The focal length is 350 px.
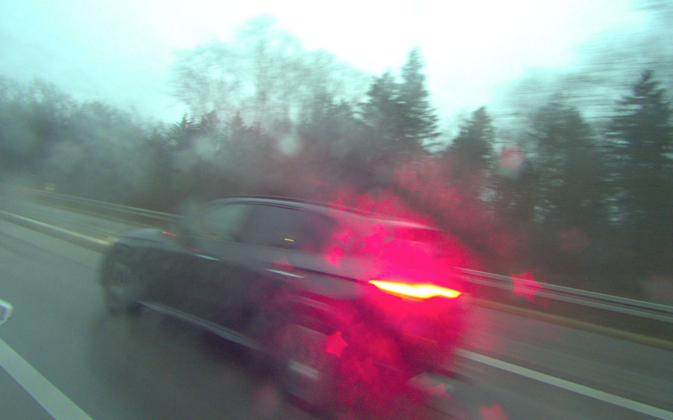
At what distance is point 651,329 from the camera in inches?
410

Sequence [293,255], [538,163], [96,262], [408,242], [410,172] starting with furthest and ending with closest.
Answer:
[410,172] → [538,163] → [96,262] → [293,255] → [408,242]

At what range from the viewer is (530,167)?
29.4 metres

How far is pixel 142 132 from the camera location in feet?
96.0

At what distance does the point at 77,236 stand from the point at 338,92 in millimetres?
12160

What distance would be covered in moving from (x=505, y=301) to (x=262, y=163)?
14.7m

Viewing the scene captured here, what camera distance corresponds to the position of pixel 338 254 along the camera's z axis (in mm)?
3182

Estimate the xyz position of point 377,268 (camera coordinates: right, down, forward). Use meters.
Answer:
(0.28, 0.34, 2.47)

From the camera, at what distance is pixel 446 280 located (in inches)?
93.9

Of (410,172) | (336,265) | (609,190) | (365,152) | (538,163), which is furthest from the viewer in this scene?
(365,152)

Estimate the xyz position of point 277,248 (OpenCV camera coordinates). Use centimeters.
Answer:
(-58, 27, 332)

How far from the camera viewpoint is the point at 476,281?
220cm

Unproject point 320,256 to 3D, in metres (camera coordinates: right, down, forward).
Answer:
(-0.15, 0.29, 2.89)

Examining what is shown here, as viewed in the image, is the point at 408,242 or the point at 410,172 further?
the point at 410,172

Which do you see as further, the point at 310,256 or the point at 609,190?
the point at 609,190

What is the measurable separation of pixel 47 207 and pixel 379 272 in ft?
89.1

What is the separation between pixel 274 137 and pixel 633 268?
58.6 feet

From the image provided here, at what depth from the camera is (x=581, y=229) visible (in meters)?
25.6

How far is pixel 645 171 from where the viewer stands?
17.8 meters

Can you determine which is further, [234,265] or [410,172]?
[410,172]

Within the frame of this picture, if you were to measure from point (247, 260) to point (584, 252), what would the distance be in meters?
28.7

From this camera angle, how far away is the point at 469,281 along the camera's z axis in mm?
2222

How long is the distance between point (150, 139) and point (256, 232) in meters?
31.0
